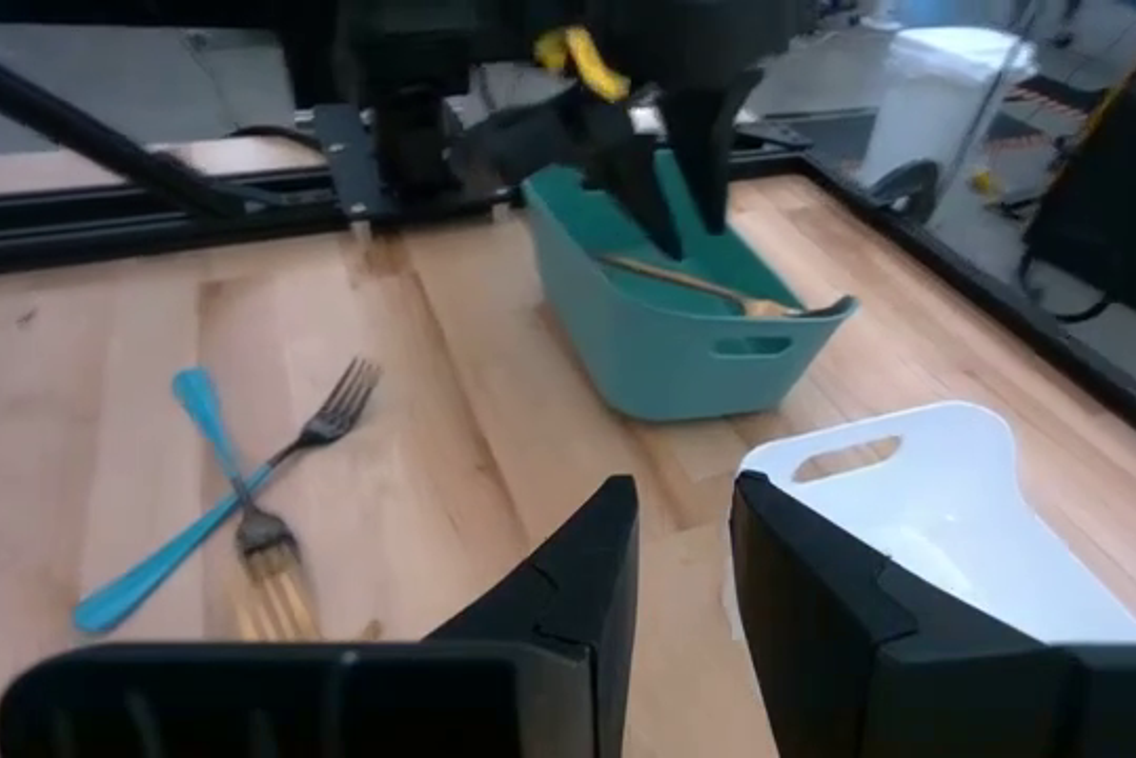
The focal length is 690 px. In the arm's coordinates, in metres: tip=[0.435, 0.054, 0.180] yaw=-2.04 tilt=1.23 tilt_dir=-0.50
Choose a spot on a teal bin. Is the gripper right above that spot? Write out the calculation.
Teal bin: at (684, 361)
Where the gripper would land: below the picture
Gap right in the picture ~ 0.032 m
Gap up in the picture ~ 0.209 m
Picture right, in the arm's axes = (cos(yaw), sin(yaw)) = (cos(-2.04), sin(-2.04)) = (-0.452, -0.892)
Picture up, in the arm's axes = (-sin(yaw), cos(yaw)) = (0.892, -0.452)
Move = gap right * picture right + gap up * picture up = 0.032 * (-0.452, -0.892) + 0.209 * (0.892, -0.452) = (0.172, -0.123) m
Goal = tip + move = (0.435, 0.054) + (0.172, -0.123) = (0.607, -0.069) m
Length of the move = sqrt(0.172**2 + (-0.123)**2) = 0.211 m
Lined up (within 0.02 m)? 0.211 >= 0.02, so no
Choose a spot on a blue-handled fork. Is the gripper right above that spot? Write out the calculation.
Blue-handled fork: at (114, 601)
Where the gripper would land: below the picture
Gap right in the picture ~ -0.208 m
Gap up in the picture ~ 0.085 m
Picture right, in the arm's axes = (cos(yaw), sin(yaw)) = (cos(-2.04), sin(-2.04)) = (-0.452, -0.892)
Picture up, in the arm's axes = (-sin(yaw), cos(yaw)) = (0.892, -0.452)
Move = gap right * picture right + gap up * picture up = -0.208 * (-0.452, -0.892) + 0.085 * (0.892, -0.452) = (0.170, 0.147) m
Goal = tip + move = (0.435, 0.054) + (0.170, 0.147) = (0.605, 0.201) m
Length of the move = sqrt(0.170**2 + 0.147**2) = 0.225 m
Lined up (within 0.02 m)? 0.225 >= 0.02, so no
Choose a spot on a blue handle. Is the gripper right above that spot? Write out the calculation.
Blue handle: at (194, 388)
Where the gripper would land: below the picture
Gap right in the picture ~ -0.233 m
Gap up in the picture ~ 0.212 m
Picture right, in the arm's axes = (cos(yaw), sin(yaw)) = (cos(-2.04), sin(-2.04)) = (-0.452, -0.892)
Picture up, in the arm's axes = (-sin(yaw), cos(yaw)) = (0.892, -0.452)
Move = gap right * picture right + gap up * picture up = -0.233 * (-0.452, -0.892) + 0.212 * (0.892, -0.452) = (0.294, 0.112) m
Goal = tip + move = (0.435, 0.054) + (0.294, 0.112) = (0.729, 0.166) m
Length of the move = sqrt(0.294**2 + 0.112**2) = 0.315 m
Lined up (within 0.02 m)? 0.315 >= 0.02, so no
